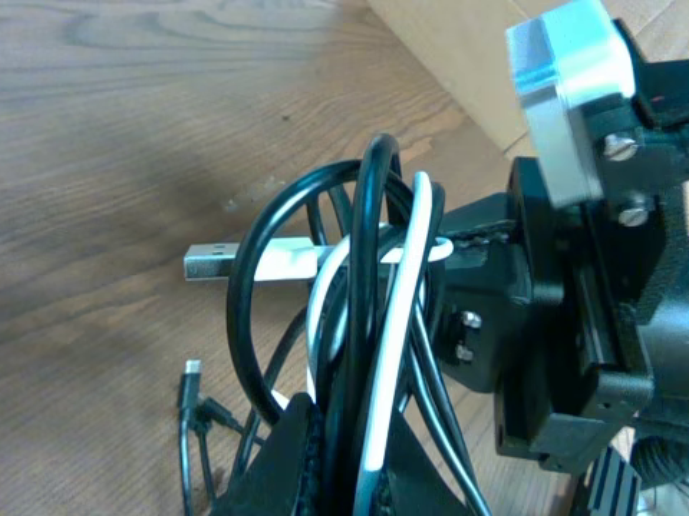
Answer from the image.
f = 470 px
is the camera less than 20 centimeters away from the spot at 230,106 No.
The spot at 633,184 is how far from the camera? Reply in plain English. Close to 10.9 centimeters.
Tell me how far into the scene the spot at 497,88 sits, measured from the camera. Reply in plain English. Somewhere near 77.1 centimeters.
